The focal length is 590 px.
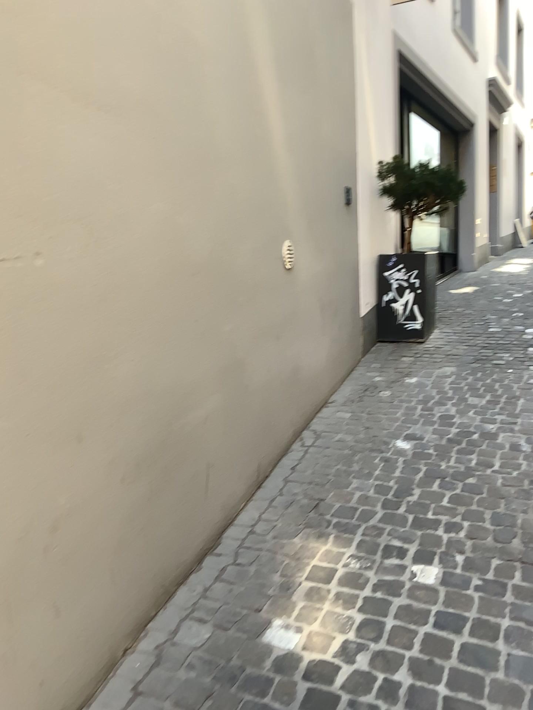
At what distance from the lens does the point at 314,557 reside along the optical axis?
2.18m

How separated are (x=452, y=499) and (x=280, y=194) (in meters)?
1.70

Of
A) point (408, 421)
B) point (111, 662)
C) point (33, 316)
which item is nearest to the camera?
point (33, 316)

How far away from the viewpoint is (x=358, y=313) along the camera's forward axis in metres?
4.74

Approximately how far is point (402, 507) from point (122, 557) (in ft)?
3.95

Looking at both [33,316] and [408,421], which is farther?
[408,421]

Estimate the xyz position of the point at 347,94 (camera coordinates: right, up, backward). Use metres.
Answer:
(0.58, 1.88, -4.29)

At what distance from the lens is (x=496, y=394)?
371cm

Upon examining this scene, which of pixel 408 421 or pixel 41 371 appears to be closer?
pixel 41 371

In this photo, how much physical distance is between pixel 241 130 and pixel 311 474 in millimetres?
1603

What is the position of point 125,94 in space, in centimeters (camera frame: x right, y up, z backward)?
(-43, 77, -177)

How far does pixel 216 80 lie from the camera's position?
233 centimetres

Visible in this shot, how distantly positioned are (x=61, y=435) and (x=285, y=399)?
1.72 m

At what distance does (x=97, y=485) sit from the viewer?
1.66m

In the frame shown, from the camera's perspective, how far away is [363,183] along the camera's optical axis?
4.79m

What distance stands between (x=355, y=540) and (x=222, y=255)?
1.24 m

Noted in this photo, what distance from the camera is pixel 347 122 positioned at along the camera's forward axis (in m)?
4.34

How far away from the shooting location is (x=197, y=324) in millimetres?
2205

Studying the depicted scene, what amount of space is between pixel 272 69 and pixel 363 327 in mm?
2468

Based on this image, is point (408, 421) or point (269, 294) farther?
point (408, 421)

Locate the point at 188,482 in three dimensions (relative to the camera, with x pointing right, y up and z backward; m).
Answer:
(-0.29, -0.48, -2.17)

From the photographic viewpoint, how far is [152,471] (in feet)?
6.35

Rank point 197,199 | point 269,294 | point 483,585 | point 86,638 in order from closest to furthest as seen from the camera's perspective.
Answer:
point 86,638, point 483,585, point 197,199, point 269,294
